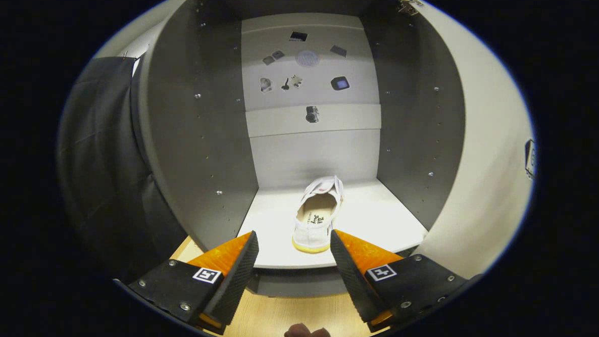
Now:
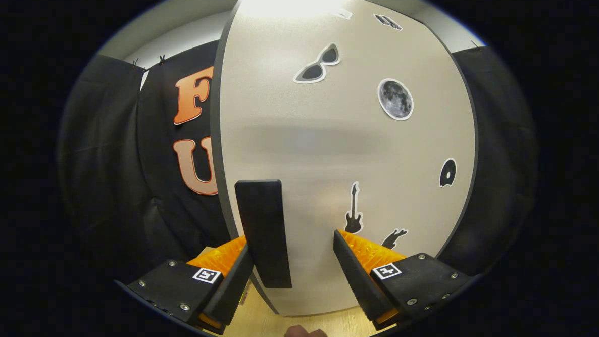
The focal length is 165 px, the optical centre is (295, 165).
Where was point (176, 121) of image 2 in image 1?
hidden
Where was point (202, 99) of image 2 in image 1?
hidden
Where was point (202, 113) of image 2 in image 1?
hidden
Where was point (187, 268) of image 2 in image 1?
on the gripper
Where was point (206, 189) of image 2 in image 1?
hidden
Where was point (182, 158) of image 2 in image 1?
hidden
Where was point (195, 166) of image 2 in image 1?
hidden
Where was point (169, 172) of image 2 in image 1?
hidden
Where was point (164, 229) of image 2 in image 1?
[161, 207]
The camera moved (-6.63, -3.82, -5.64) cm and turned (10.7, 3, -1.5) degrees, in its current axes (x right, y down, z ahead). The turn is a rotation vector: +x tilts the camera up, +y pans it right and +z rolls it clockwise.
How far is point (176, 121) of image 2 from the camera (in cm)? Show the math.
Same point in image 1: hidden, so can't triangulate
Depth: about 56.1 cm
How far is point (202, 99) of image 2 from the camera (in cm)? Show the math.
Same point in image 1: hidden, so can't triangulate
Depth: about 53.8 cm
